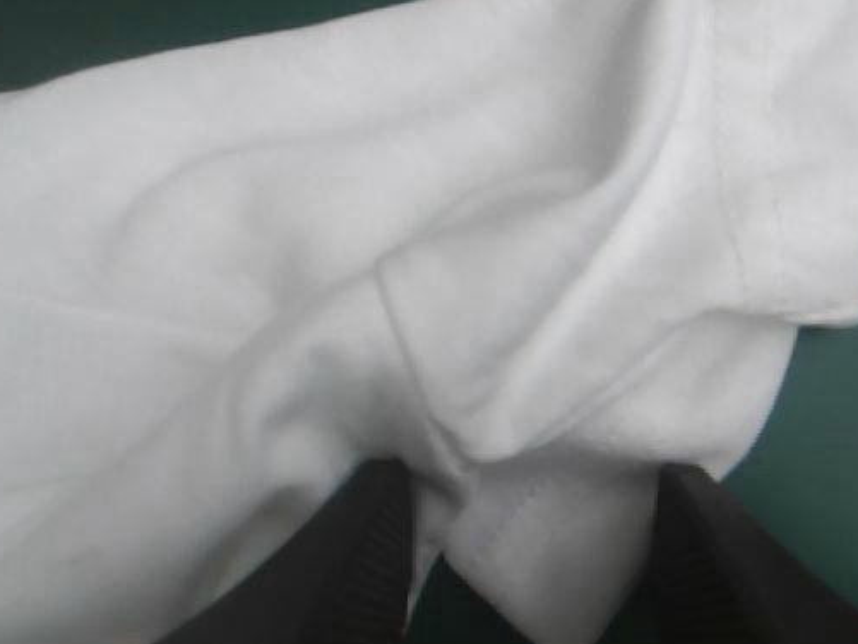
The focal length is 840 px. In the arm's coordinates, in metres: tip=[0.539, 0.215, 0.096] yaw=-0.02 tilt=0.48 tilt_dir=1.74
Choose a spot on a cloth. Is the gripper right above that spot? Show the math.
Cloth: at (507, 233)
Going straight down, the gripper lands at: (532, 520)
Gap right in the image ≈ -0.003 m
Gap up in the image ≈ 0.040 m
Image right, in the arm's axes = (cos(yaw), sin(yaw)) = (cos(-0.02), sin(-0.02)) = (1.000, -0.020)
Image up, in the arm's axes = (-sin(yaw), cos(yaw)) = (0.020, 1.000)
Move = gap right × image right + gap up × image up = -0.003 × (1.000, -0.020) + 0.040 × (0.020, 1.000) = (-0.002, 0.040) m
Goal = tip + move = (0.539, 0.215) + (-0.002, 0.040) = (0.537, 0.255) m
Distance to move = √((-0.002)² + 0.040²) = 0.040 m
Lined up (within 0.02 m)? 0.040 ≥ 0.02, so no
